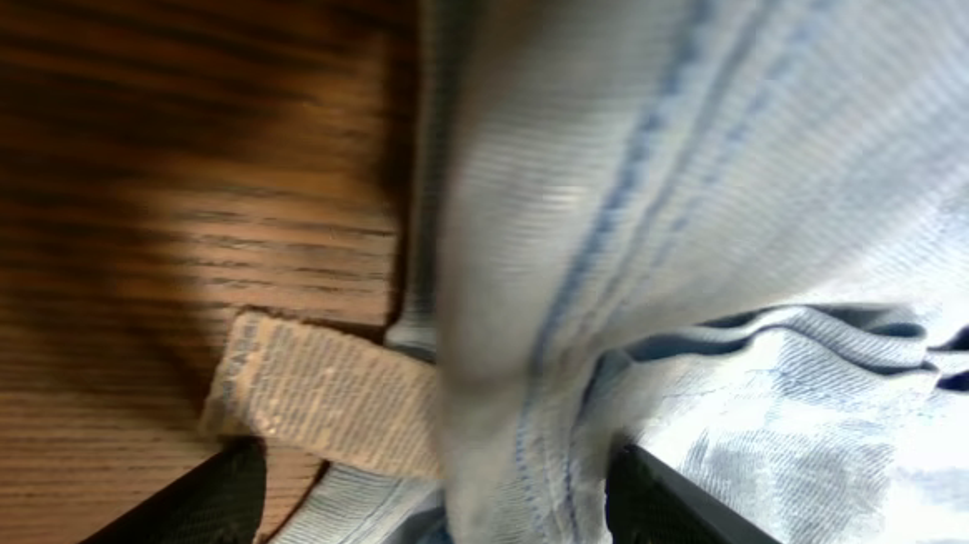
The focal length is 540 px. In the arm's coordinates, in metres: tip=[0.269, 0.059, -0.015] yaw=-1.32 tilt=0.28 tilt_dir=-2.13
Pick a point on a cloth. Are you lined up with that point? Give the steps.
Cloth: at (693, 158)
Spot straight below the gripper: (433, 465)
Error right in the image ≈ 0.029 m
Error up in the image ≈ 0.059 m
Image right, in the arm's axes = (cos(yaw), sin(yaw)) = (cos(-1.32), sin(-1.32)) = (0.248, -0.969)
Image up, in the arm's axes = (-sin(yaw), cos(yaw)) = (0.969, 0.248)
Move = error right × image right + error up × image up = 0.029 × (0.248, -0.969) + 0.059 × (0.969, 0.248) = (0.064, -0.013) m
Target = tip + move = (0.269, 0.059) + (0.064, -0.013) = (0.333, 0.046) m
Length of the move = √(0.064² + (-0.013)²) = 0.065 m
Lined up (within 0.02 m)? 0.065 ≥ 0.02, so no
